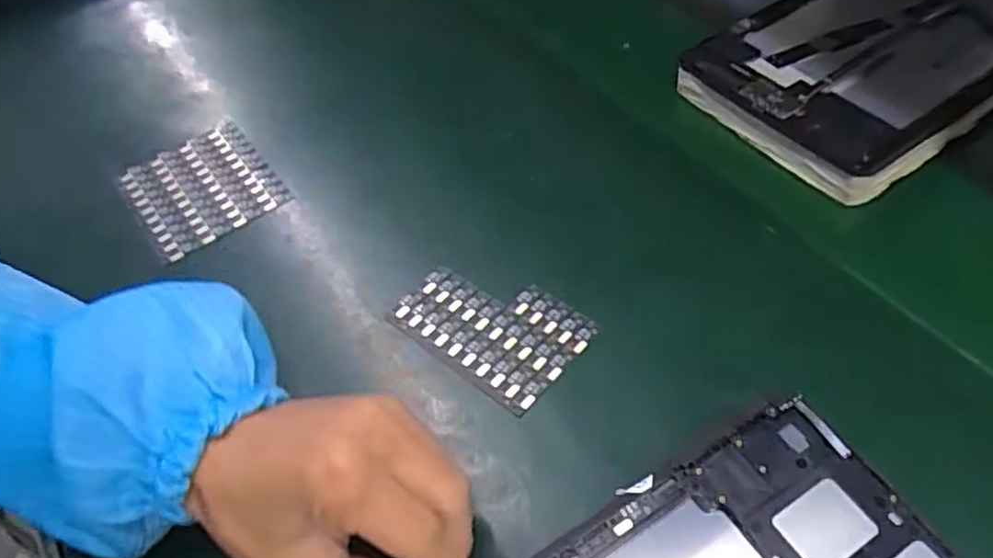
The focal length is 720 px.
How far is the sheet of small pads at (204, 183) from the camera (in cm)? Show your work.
Edge pixels: (138, 221), (261, 158)
True size ≈ 8.9 cm
Size in pixels = √((261 - 138)² + (221 - 158)²) = 138 px
Distance = focal length · true size / size in pixels = 720 · 8.9 / 138 = 46.4 cm
